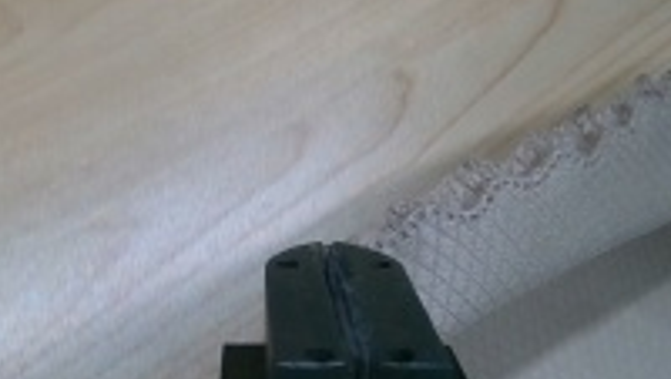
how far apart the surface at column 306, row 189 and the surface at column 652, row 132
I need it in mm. 68 mm
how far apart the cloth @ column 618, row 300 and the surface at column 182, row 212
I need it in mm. 100 mm
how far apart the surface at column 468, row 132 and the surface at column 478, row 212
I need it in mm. 72 mm
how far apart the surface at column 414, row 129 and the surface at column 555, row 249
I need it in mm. 59 mm
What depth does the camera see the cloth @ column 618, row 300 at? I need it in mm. 171 mm
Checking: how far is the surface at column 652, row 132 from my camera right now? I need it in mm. 144 mm
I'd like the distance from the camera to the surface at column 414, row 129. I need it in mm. 179 mm
